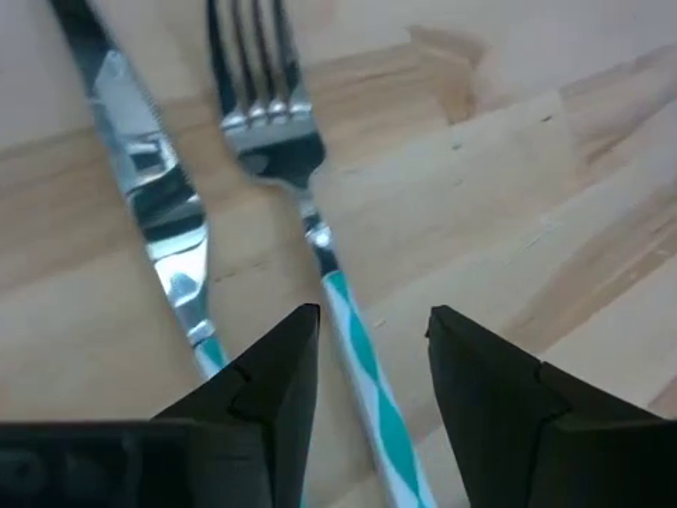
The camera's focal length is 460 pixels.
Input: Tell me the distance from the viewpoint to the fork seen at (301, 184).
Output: 142 millimetres
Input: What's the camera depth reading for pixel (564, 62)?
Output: 198 millimetres
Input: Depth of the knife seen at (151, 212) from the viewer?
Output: 124 millimetres
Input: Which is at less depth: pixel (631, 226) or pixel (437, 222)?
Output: pixel (437, 222)
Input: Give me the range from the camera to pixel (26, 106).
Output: 117 millimetres
